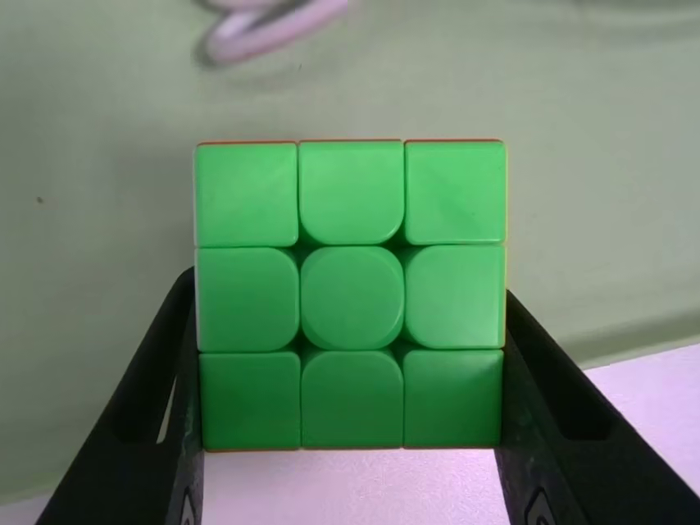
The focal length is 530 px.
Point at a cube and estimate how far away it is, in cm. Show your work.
Position in the image: (249, 380)
Opposite edges: (249, 353), (252, 449)
Apparent span = √((252 − 249)² + (449 − 353)²) = 96 px
True span ≈ 1.7 cm
Depth = focal length × true span ÷ apparent span = 530 × 1.7 ÷ 96 = 9.4 cm
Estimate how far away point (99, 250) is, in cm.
17.0
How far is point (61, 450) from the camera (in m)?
0.173
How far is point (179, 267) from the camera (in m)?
0.172
